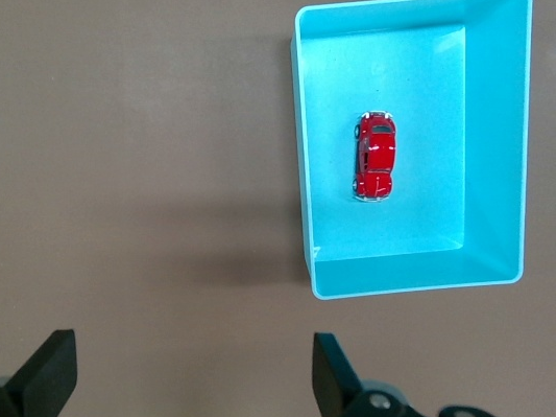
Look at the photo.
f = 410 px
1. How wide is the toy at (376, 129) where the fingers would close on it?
45 millimetres
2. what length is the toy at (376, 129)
113 millimetres
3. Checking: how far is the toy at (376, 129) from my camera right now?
495 millimetres
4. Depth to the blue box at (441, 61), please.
511 millimetres
